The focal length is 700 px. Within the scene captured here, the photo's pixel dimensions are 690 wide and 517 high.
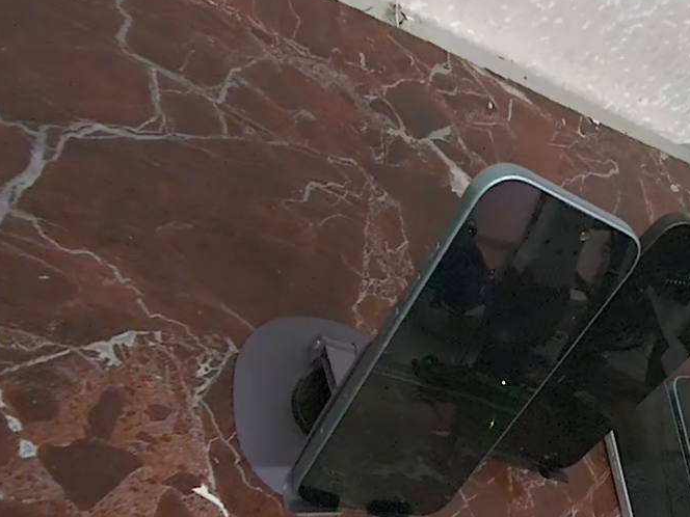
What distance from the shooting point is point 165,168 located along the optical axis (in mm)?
344

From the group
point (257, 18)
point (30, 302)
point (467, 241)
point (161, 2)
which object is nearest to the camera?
point (467, 241)

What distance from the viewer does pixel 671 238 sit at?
27.0 centimetres

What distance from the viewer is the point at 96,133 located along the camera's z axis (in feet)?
1.101

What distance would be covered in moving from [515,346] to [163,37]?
0.757ft

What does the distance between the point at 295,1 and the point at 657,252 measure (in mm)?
257

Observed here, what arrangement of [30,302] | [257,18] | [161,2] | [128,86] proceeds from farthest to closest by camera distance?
[257,18] → [161,2] → [128,86] → [30,302]

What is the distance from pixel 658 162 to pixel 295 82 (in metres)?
0.350

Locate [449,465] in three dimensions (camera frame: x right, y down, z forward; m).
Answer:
(0.043, 0.079, 0.273)

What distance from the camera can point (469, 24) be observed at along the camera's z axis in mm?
536

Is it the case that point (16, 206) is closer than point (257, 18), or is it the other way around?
point (16, 206)

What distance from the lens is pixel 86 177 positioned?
0.324 metres

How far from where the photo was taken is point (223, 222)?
0.347 metres

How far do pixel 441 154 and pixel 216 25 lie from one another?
0.141 metres

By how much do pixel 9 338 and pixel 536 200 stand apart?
195mm

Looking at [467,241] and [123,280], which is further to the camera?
[123,280]

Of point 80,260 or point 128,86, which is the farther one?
point 128,86

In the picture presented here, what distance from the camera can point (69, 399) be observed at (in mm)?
281

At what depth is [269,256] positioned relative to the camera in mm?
350

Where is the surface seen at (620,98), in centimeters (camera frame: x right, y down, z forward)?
(25.1, -13.5, 61.6)

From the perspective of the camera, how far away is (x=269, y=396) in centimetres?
31.7

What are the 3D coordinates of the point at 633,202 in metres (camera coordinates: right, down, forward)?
(0.236, -0.043, 0.544)

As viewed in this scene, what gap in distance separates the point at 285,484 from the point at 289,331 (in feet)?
0.220
